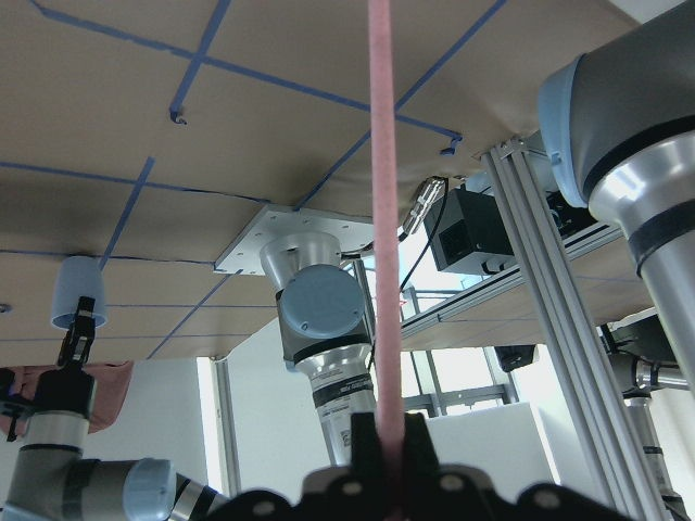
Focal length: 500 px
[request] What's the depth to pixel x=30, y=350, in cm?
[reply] I'd say 120.9 cm.
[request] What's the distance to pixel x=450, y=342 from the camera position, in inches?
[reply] That's 80.0 in.
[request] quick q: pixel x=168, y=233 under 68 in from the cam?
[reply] Yes.
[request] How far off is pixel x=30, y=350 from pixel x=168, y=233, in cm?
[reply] I get 67.3 cm.
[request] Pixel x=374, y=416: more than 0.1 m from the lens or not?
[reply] Yes.
